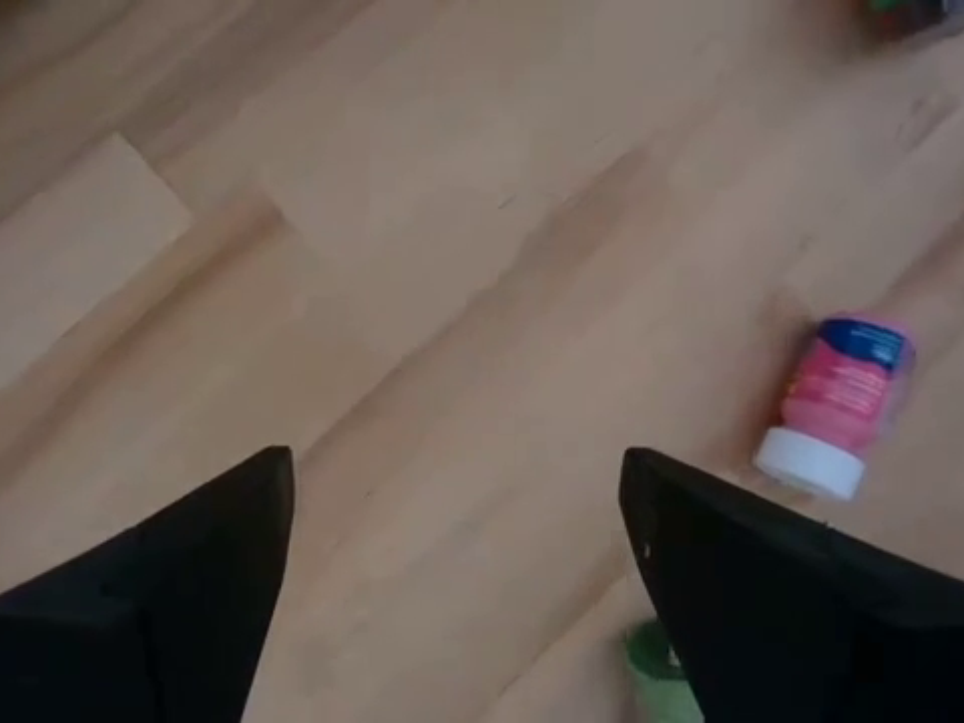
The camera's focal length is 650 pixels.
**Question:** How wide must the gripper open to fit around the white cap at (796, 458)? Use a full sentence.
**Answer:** The real width of the white cap at (796, 458) is roughly 23 millimetres.

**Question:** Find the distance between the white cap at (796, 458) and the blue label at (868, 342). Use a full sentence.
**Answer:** The blue label at (868, 342) lies at a distance from the white cap at (796, 458) of about 57 millimetres.

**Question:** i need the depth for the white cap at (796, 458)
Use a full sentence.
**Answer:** Along the camera's viewing axis, the white cap at (796, 458) is 272 millimetres out.

